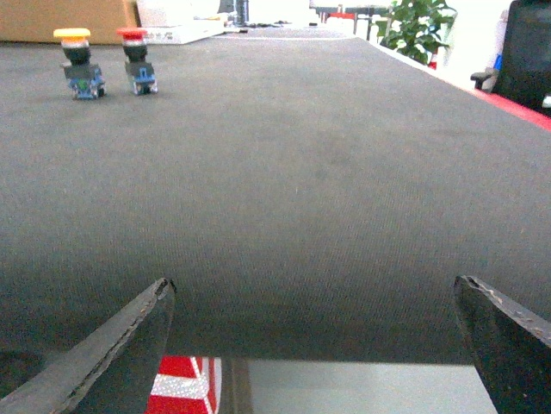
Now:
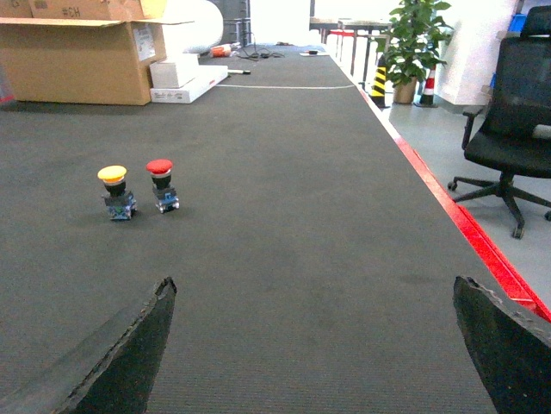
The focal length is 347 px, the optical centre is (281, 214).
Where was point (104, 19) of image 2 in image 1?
out of view
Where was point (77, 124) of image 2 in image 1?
[53, 53]
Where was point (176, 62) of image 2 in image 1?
out of view
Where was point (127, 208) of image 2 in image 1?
[93, 83]
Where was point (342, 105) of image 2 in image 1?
[346, 45]
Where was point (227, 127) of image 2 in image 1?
[220, 55]
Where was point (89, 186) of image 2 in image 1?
[54, 82]
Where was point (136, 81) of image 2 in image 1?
[121, 16]
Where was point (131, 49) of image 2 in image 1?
out of view
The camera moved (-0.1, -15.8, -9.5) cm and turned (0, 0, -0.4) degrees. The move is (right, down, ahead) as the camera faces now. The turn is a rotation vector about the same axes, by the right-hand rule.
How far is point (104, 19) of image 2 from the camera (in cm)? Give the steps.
Match in image 1: out of view, so can't triangulate
Depth ≈ 103.6 cm
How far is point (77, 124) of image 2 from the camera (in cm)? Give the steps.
Match in image 1: (53, 53)
Lens distortion: small
Corrected for the turn = (53, 53) rotated by (0, 0, 0.4) degrees = (54, 51)
Disparity in y = 51 - 124 = -73 px
Pixels from centre = 51 - 214 = -163 px
Depth = (focal length × move down - pixels from centre × move ahead) / disparity = (347 × (-15.8) - (-163) × (-9.5)) / (-73) = (-5482.6 - 1548.5) / (-73) = -7031.1 / (-73) = 96.3 cm
